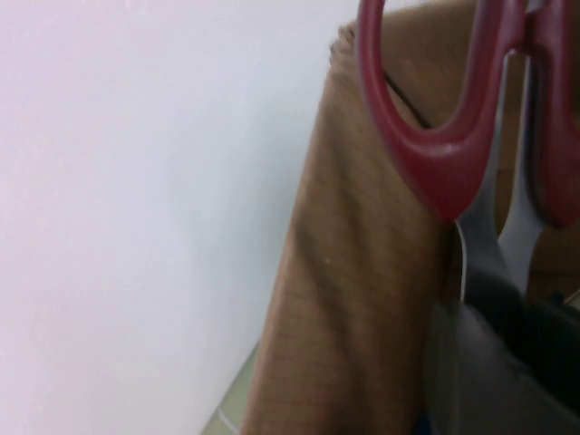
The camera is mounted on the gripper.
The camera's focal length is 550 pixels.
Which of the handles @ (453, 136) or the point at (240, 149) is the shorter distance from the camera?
the handles @ (453, 136)

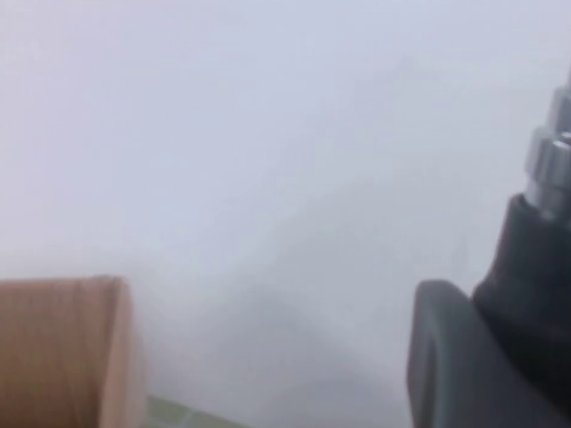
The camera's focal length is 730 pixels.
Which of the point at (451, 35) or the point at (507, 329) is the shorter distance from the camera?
the point at (507, 329)

